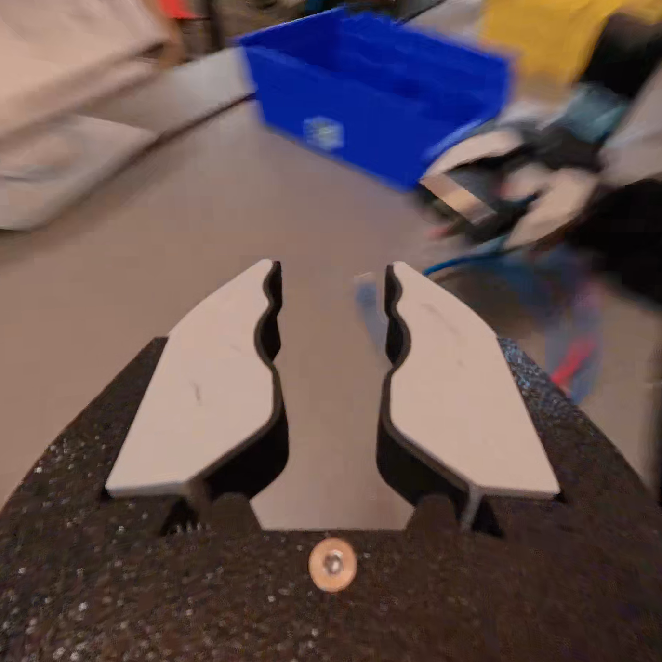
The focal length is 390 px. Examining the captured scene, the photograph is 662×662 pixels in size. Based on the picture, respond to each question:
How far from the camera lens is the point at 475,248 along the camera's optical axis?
38.5 centimetres

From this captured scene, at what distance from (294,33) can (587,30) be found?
486mm

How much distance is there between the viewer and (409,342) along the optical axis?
0.09 m

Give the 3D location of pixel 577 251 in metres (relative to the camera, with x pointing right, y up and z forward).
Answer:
(0.252, 0.083, 0.383)

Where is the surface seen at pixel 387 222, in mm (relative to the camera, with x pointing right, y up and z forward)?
(63, 121, 411)

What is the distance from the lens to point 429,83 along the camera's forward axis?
52.2cm

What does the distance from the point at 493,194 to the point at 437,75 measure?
0.39 m

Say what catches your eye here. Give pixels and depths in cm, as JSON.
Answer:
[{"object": "blue bin", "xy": [374, 96], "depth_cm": 37.3}]

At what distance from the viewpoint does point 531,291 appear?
355mm

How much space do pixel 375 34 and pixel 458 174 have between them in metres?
0.44

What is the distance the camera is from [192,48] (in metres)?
2.51

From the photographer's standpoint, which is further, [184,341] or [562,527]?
[184,341]

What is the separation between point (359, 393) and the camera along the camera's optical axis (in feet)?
0.98

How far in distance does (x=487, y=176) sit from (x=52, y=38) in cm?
41.1

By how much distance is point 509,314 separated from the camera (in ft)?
1.11

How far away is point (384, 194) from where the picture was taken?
0.44m
